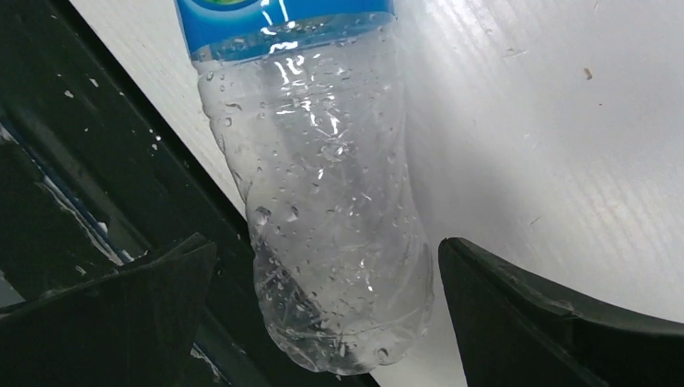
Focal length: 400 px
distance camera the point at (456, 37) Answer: Around 144 mm
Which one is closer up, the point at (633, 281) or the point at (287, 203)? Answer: The point at (287, 203)
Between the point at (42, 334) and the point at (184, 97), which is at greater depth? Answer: The point at (184, 97)
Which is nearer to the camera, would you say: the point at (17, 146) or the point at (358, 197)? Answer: The point at (358, 197)
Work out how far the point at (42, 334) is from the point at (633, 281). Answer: Around 195 mm
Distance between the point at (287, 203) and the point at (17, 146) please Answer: Around 157 mm
